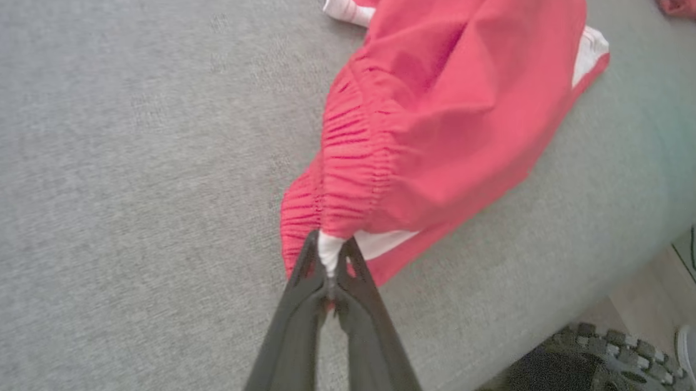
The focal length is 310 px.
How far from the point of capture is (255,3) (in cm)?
18.2

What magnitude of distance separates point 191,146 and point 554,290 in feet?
0.730

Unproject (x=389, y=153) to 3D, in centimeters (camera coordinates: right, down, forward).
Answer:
(1.3, -1.3, 9.6)

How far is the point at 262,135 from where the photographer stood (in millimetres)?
154

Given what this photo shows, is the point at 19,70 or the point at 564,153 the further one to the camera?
the point at 564,153

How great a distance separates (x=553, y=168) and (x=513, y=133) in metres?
0.096

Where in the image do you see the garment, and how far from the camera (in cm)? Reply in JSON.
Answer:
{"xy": [442, 117], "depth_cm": 10.8}

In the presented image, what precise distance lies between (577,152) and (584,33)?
0.313 feet

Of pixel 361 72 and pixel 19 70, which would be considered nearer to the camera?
pixel 361 72

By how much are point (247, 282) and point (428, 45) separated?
0.410 feet

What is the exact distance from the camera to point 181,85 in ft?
0.495

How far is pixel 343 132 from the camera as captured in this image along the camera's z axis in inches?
3.86

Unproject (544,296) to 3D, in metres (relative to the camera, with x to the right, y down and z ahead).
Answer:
(0.119, 0.061, 0.186)

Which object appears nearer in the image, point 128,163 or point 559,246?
point 128,163

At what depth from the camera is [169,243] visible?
0.415 feet

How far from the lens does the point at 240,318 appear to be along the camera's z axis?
128 millimetres

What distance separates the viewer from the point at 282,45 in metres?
0.175

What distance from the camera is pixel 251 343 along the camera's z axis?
0.416 ft
